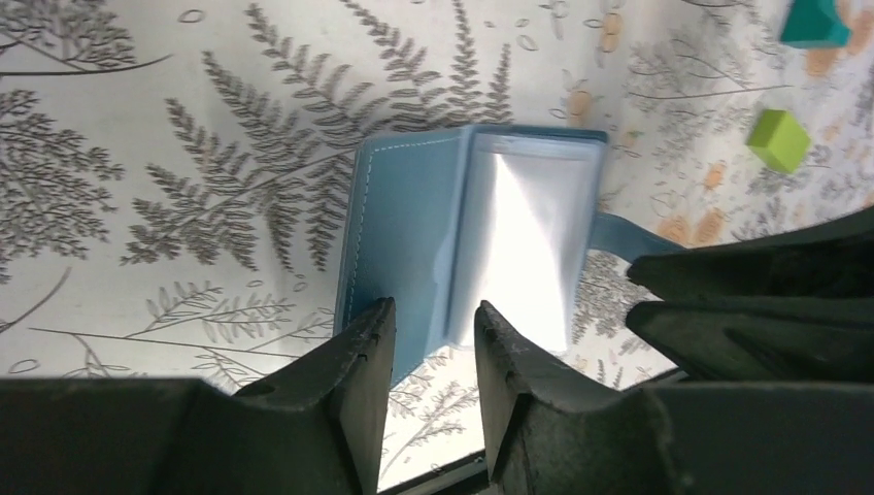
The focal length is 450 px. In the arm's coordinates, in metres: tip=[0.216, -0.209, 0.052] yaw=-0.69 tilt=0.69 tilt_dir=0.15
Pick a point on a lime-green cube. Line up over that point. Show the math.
Lime-green cube: at (778, 139)
Where the gripper would land: (410, 288)
Offset right in the image ~ 0.261 m
Offset up in the image ~ 0.035 m
Image right, in the arm's axes = (cos(yaw), sin(yaw)) = (cos(-0.69), sin(-0.69)) = (0.771, -0.637)
Image up, in the arm's axes = (-sin(yaw), cos(yaw)) = (0.637, 0.771)
Move = offset right * image right + offset up * image up = 0.261 * (0.771, -0.637) + 0.035 * (0.637, 0.771) = (0.224, -0.139) m
Target = tip + move = (0.216, -0.209) + (0.224, -0.139) = (0.440, -0.348) m
Distance to move = sqrt(0.224**2 + (-0.139)**2) = 0.264 m
Already lined up (within 0.02 m)? 0.264 >= 0.02, so no
